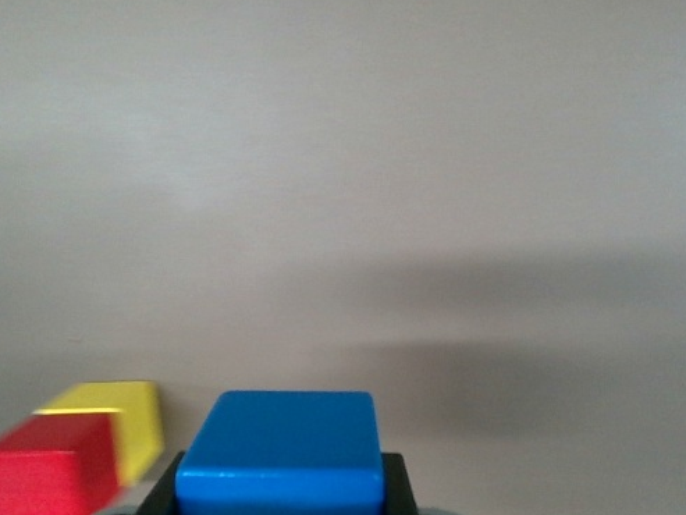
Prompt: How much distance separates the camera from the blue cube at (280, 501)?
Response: 12 cm.

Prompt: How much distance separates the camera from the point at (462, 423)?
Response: 33 cm.

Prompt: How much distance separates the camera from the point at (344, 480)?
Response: 12 cm.

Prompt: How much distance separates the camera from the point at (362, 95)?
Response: 32 cm.

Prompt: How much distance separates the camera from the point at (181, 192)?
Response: 33 cm.

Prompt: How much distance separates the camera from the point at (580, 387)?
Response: 33 cm.

